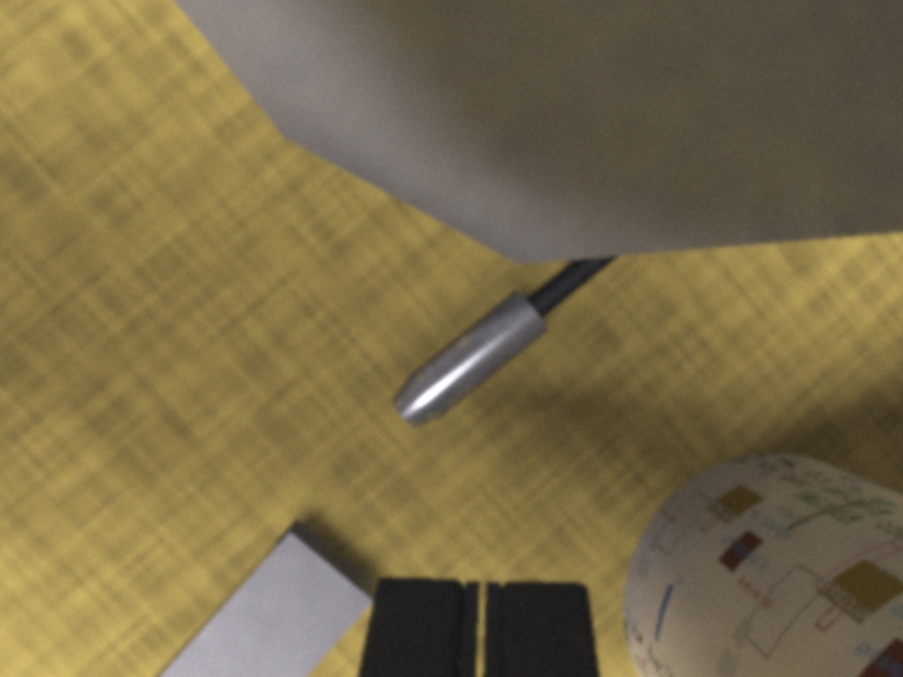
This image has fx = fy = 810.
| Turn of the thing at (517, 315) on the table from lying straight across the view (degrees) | 39 |
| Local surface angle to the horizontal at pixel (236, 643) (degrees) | 0 |
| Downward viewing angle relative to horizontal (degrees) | 84 |
